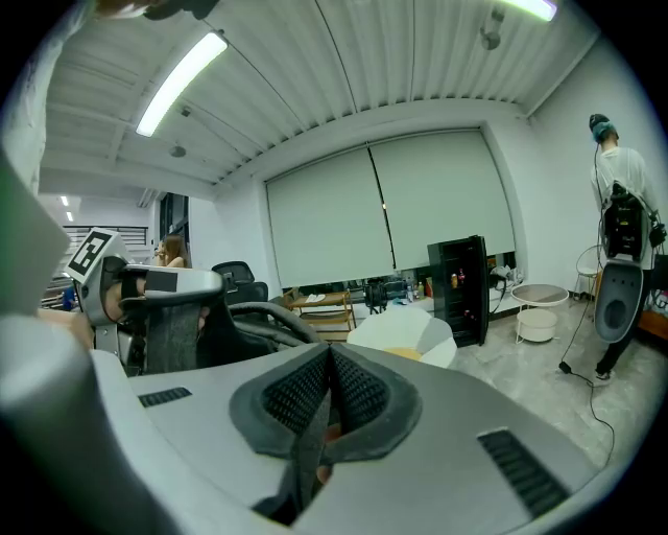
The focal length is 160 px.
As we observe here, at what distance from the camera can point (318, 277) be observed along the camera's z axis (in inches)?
87.40

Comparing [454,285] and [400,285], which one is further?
[400,285]

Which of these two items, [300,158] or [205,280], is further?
[300,158]

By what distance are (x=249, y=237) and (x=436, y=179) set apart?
278.5cm

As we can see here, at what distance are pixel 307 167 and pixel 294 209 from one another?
2.210 ft

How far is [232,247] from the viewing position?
8.138 ft

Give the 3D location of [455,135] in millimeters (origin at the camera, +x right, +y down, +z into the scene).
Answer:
(1703, -1753, 1477)

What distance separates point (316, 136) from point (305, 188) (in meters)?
0.755

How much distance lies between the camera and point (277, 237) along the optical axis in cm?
240.3

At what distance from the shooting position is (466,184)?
152.4cm

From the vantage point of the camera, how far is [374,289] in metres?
1.891

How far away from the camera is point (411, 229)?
1800mm

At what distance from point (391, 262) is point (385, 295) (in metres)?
0.410

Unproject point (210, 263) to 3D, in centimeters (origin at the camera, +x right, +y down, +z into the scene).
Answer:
(-243.2, 1.8, 272.8)

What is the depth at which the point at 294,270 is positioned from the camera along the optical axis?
7.667 feet

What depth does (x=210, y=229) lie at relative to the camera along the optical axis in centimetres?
268.6

